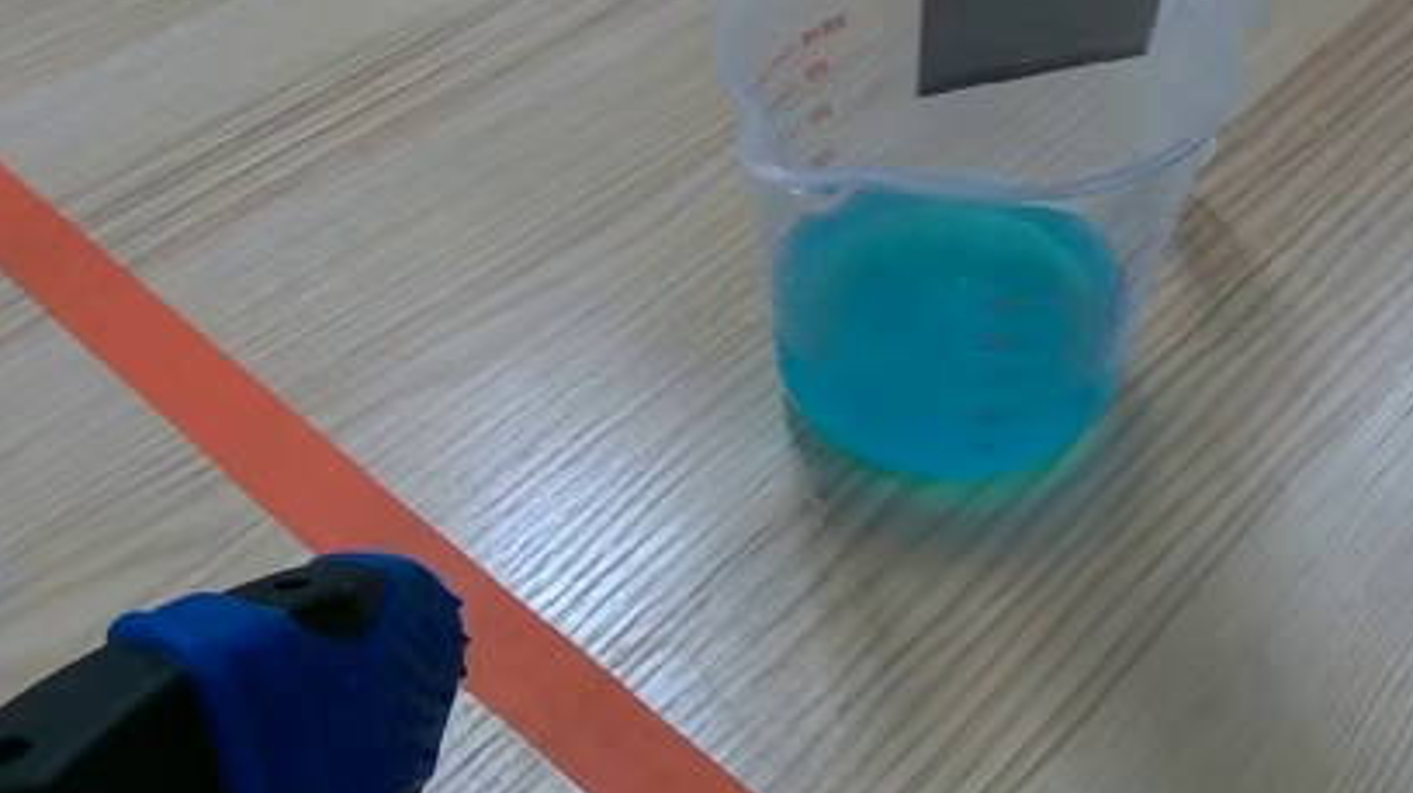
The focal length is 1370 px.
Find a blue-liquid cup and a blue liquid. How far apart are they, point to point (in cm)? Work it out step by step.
Blue-liquid cup: at (964, 240), depth: about 23.8 cm
Blue liquid: at (947, 337), depth: about 25.6 cm
Offset across the image: about 1.4 cm
Depth offset = 25.6 - 23.8 = 1.8 cm
Distance = sqrt(offset across the image^2 + depth offset^2) = sqrt(1.4^2 + 1.8^2) = 2.3 cm
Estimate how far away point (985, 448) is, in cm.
27.9
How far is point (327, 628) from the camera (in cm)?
9.6
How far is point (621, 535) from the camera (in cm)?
28.1
